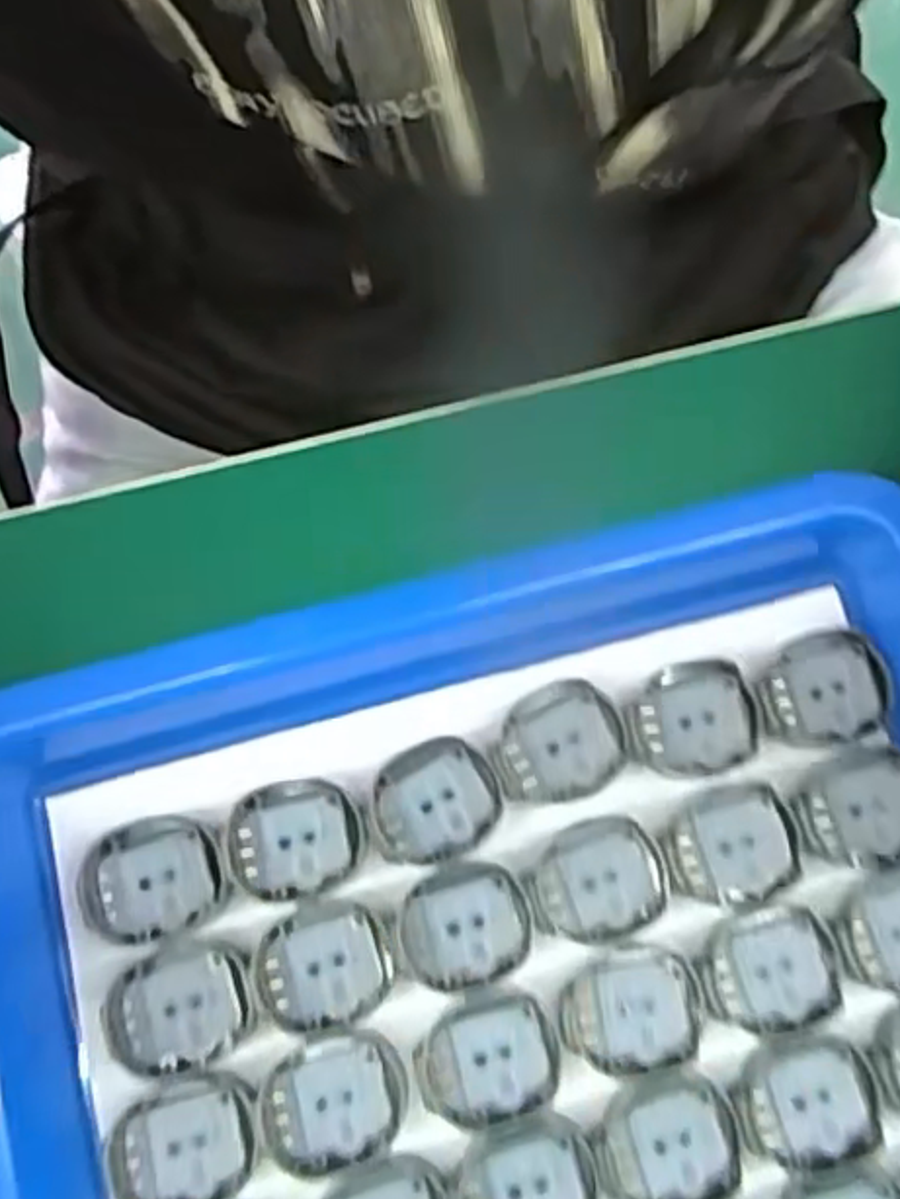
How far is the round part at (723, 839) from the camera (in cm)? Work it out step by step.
Endpoints: (665, 844), (795, 844)
Real size ≈ 2.7 cm
Size in pixels = 795 - 665 = 130 px
Focal length ≈ 1090 px
Distance = focal length · real size / size in pixels = 1090 · 2.7 / 130 = 22.6 cm
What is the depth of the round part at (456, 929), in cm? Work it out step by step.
Endpoints: (398, 929), (530, 929)
Real size ≈ 2.7 cm
Size in pixels = 530 - 398 = 132 px
Distance = focal length · real size / size in pixels = 1090 · 2.7 / 132 = 22.3 cm
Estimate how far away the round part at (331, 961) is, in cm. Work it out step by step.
Endpoints: (254, 971), (392, 971)
Real size ≈ 2.8 cm
Size in pixels = 392 - 254 = 138 px
Distance = focal length · real size / size in pixels = 1090 · 2.8 / 138 = 22.1 cm
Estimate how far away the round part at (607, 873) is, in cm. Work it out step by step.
Endpoints: (533, 880), (663, 880)
Real size ≈ 2.7 cm
Size in pixels = 663 - 533 = 130 px
Distance = focal length · real size / size in pixels = 1090 · 2.7 / 130 = 22.6 cm
